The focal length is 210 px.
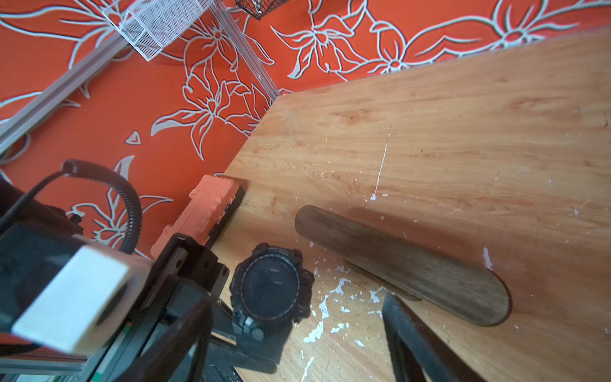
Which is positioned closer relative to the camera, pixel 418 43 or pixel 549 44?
pixel 549 44

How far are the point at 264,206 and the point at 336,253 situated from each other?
295mm

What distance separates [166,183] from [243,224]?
304 mm

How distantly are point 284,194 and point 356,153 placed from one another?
19.5 cm

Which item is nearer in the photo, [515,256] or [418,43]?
[515,256]

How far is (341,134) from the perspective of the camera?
1.783ft

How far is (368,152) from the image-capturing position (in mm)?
464

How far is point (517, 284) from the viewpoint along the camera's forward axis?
23.7 centimetres

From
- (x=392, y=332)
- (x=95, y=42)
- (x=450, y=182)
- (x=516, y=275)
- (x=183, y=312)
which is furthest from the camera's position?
(x=95, y=42)

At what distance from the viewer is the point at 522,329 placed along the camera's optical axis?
0.218 meters

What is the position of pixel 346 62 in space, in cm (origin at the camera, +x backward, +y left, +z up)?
(-66.5, -14.7, 35.8)

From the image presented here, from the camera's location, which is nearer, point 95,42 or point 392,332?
point 392,332

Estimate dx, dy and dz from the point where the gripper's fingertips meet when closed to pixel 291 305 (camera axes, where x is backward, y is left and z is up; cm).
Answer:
(-4.9, 0.6, -2.4)

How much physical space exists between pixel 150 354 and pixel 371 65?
72.7 cm

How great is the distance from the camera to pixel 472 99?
400 mm

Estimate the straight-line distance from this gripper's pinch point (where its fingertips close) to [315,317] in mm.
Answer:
273

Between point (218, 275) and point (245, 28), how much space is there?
849mm

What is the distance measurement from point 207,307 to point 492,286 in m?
0.226

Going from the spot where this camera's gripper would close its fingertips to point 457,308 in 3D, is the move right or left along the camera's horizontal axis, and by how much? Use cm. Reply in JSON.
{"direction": "right", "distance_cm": 14.1}

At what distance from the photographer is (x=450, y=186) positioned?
0.334 meters

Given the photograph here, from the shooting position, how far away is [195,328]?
0.080 meters

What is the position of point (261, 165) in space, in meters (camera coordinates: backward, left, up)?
(-0.661, 0.115, 0.060)

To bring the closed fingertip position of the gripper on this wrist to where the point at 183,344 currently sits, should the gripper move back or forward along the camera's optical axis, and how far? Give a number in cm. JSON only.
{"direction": "back", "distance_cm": 2.3}

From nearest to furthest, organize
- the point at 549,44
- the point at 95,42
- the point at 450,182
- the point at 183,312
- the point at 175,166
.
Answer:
the point at 183,312, the point at 450,182, the point at 549,44, the point at 95,42, the point at 175,166

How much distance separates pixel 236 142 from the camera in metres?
0.835

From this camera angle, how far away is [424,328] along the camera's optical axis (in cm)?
7.4

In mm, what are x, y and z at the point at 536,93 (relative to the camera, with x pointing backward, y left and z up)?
(-344, -385, 139)
